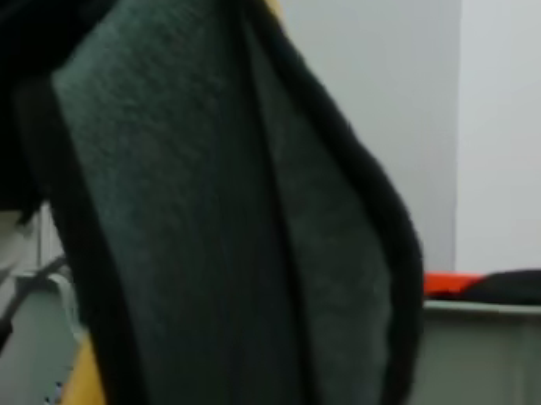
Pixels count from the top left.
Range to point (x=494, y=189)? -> About 33.7 in.
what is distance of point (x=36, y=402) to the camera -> Depth: 22.2 in.
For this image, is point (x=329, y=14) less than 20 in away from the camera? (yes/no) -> no
